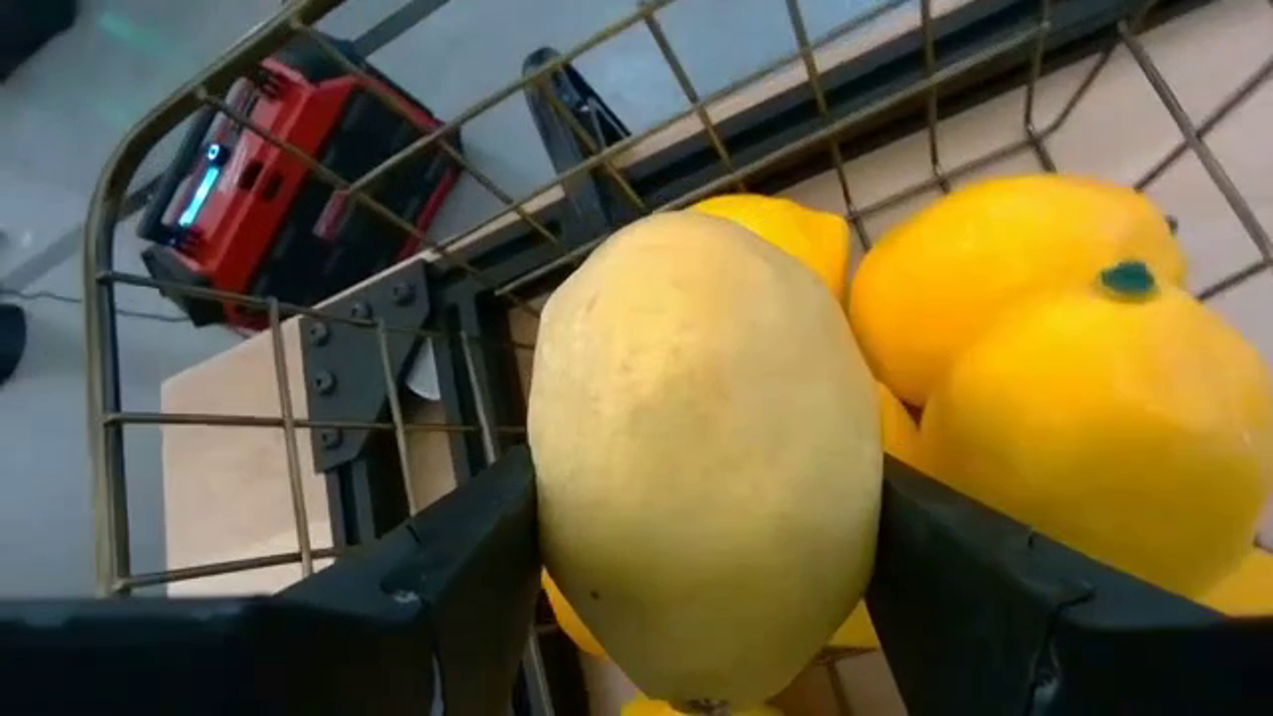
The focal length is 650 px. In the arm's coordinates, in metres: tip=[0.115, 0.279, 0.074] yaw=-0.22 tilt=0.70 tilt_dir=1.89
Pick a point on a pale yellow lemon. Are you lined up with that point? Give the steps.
Pale yellow lemon: at (707, 448)
Spot straight below the gripper: (701, 476)
Gap right in the image ~ 0.011 m
Gap up in the image ~ 0.001 m
Image right, in the arm's axes = (cos(yaw), sin(yaw)) = (cos(-0.22), sin(-0.22)) = (0.976, -0.218)
Image up, in the arm's axes = (-sin(yaw), cos(yaw)) = (0.218, 0.976)
Move = gap right * image right + gap up * image up = 0.011 * (0.976, -0.218) + 0.001 * (0.218, 0.976) = (0.011, -0.001) m
Target = tip + move = (0.115, 0.279) + (0.011, -0.001) = (0.126, 0.278) m
Length of the move = sqrt(0.011**2 + (-0.001)**2) = 0.011 m
Lined up (within 0.02 m)? 0.011 < 0.02, so yes
